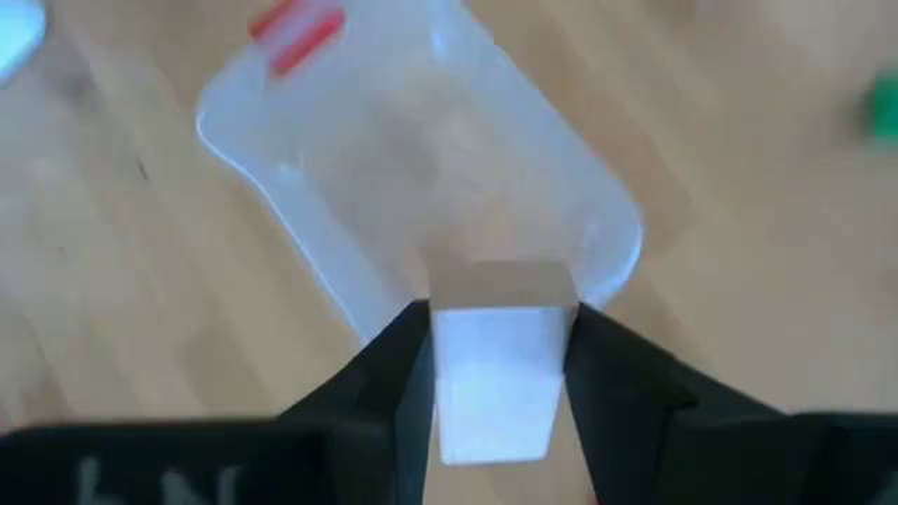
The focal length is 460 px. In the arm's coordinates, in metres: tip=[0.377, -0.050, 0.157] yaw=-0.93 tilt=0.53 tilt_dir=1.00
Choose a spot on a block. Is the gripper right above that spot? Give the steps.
Block: at (503, 302)
Going straight down, the gripper lands at: (492, 326)
Offset right in the picture ≈ 0.004 m
Offset up in the picture ≈ 0.005 m
Picture right, in the arm's axes = (cos(yaw), sin(yaw)) = (cos(-0.93), sin(-0.93)) = (0.598, -0.802)
Picture up, in the arm's axes = (-sin(yaw), cos(yaw)) = (0.802, 0.598)
Move = offset right * picture right + offset up * picture up = 0.004 * (0.598, -0.802) + 0.005 * (0.802, 0.598) = (0.006, 0.000) m
New position = tip + move = (0.377, -0.050) + (0.006, 0.000) = (0.383, -0.050) m
Distance to move = sqrt(0.006^2 + 0.000^2) = 0.006 m
Lined up (within 0.02 m)? 0.006 < 0.02, so yes
